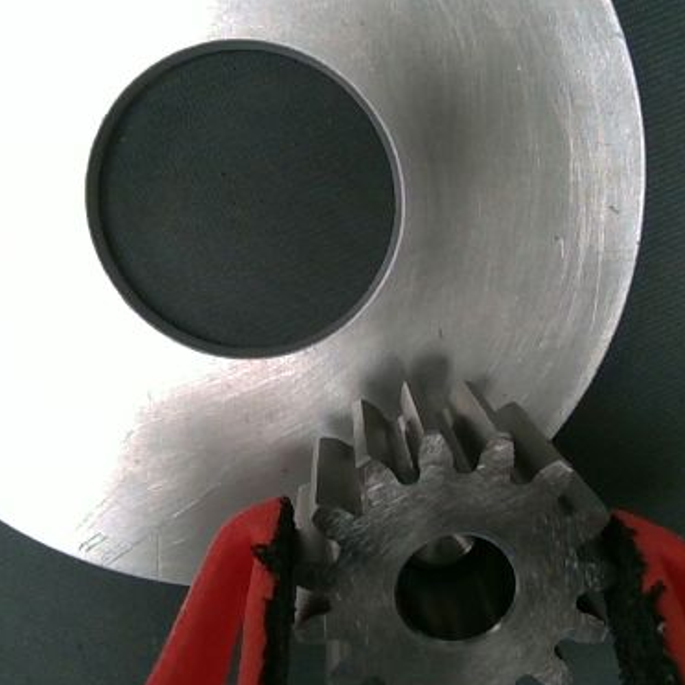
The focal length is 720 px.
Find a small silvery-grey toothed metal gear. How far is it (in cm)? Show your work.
Position in the image: (455, 520)
Edge pixels: (326, 557), (582, 557)
Apparent size = 582 − 326 = 256 px
Actual size ≈ 3.2 cm
Depth = focal length × actual size ÷ apparent size = 720 × 3.2 ÷ 256 = 9.0 cm
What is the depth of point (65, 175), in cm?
10.7
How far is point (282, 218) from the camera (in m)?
0.118
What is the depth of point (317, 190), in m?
0.118
